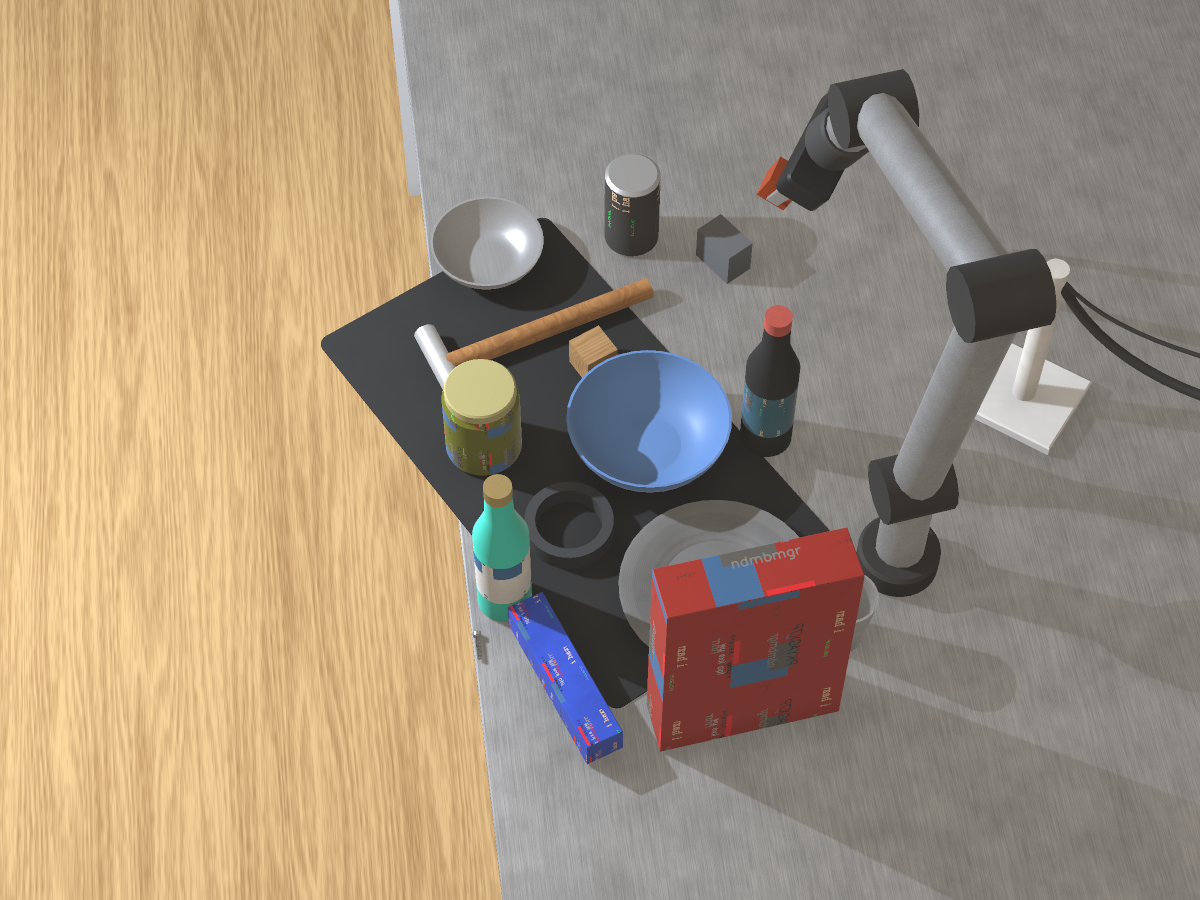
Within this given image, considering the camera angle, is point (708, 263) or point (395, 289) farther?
point (395, 289)

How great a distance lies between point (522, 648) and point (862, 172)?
793 mm

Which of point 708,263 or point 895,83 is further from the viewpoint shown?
point 708,263

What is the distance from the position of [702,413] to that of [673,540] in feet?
0.55

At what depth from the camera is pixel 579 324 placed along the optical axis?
109.33 inches

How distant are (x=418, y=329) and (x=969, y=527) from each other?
681mm

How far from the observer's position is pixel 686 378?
8.867 feet

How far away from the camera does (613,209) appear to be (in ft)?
9.13

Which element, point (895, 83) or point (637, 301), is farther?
point (637, 301)

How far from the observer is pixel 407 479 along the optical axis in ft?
12.01

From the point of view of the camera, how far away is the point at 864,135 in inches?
93.69

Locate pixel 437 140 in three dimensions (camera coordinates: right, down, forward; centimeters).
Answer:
(-20.5, -39.0, 295.0)

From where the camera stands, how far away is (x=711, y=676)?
2.37 meters

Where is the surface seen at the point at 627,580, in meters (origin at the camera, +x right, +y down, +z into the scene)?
(0.030, 0.144, 2.582)

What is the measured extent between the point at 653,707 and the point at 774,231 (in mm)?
693

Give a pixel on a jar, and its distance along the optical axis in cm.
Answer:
(481, 417), 257.5 cm

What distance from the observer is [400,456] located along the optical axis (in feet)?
12.09

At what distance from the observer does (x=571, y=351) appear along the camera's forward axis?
2737 millimetres
